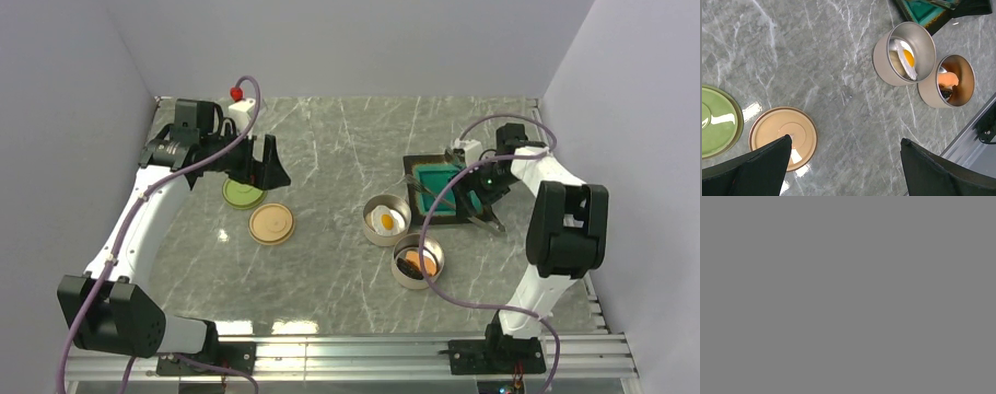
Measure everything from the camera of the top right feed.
Quick one: lateral offset from the jaws to the fried egg at pixel column 908, row 59? Roughly is fine. Spell it out. -> One hundred twelve millimetres to the right.
How far must the arm move sideways so the gripper is aligned with the tan lid at pixel column 798, row 129? Roughly is fine. Spell it out. -> Ninety-two millimetres to the left.
How long is a straight line from the fingertips to the egg tin at pixel column 880, row 59? Roughly is fine. Spell it out. -> Two hundred sixty-four millimetres.
Would the gripper have to move left or right to meet the green lid at pixel column 714, row 123? -> Left.
Along the approach vector, what's the offset from the TCP to the tan lid at pixel column 798, row 129? Roughly is fine. Spell it out. -> One hundred seventeen millimetres.
